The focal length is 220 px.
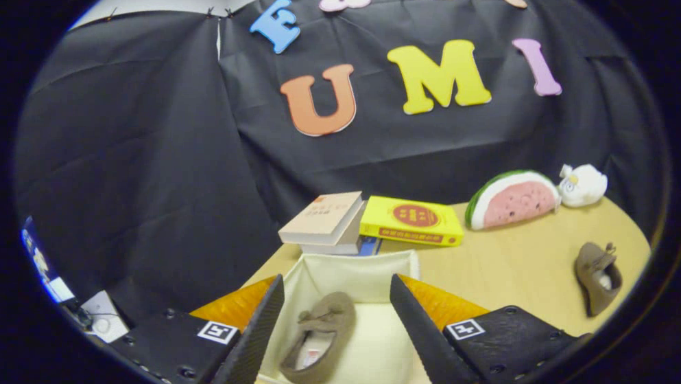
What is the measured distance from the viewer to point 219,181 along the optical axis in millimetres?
861

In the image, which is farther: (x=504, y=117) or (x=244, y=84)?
(x=244, y=84)

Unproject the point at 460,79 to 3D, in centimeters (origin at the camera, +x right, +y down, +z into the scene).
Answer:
(45.6, -48.1, 63.7)

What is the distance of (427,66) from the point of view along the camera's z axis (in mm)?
658

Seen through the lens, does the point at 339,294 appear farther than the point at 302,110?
No

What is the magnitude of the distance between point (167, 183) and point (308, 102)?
2.285 feet

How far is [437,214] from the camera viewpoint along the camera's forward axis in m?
0.576

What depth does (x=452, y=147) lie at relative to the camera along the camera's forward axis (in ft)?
2.443

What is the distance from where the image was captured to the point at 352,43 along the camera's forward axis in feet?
2.294

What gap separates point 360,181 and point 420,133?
324mm

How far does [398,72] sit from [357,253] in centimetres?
73.6

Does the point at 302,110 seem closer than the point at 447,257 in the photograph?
No

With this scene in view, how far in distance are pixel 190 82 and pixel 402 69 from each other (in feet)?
3.024

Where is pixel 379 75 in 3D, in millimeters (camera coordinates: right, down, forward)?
(150, -510, 726)

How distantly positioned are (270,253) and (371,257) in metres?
0.881

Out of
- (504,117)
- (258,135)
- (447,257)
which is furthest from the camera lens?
(258,135)

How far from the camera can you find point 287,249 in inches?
27.14

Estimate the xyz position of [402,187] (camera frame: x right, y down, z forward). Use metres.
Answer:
(0.246, -0.017, 0.860)

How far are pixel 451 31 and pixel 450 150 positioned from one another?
0.582 meters

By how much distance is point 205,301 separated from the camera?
72.3 cm

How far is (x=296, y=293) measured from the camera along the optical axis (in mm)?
315

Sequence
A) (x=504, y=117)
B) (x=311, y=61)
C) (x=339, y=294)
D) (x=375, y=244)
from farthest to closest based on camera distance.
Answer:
1. (x=311, y=61)
2. (x=504, y=117)
3. (x=375, y=244)
4. (x=339, y=294)

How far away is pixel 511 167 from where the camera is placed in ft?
2.258
